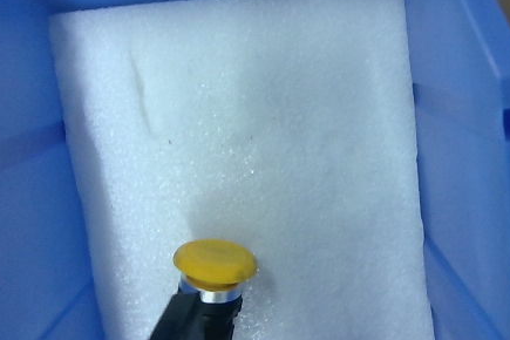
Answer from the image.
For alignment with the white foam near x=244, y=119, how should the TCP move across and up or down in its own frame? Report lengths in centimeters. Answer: 5.2 cm to the left, 4.0 cm up.
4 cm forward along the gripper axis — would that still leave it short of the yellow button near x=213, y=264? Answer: Yes.
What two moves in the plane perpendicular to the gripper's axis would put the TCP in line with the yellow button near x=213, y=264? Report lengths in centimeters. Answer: 6.2 cm to the left, 2.2 cm down.
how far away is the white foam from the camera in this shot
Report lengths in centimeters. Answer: 26.8 cm.
